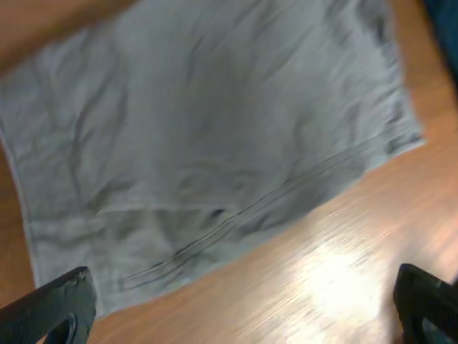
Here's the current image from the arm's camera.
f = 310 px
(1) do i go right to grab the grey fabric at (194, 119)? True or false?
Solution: False
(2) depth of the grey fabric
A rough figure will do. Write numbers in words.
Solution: Three hundred twenty-seven millimetres
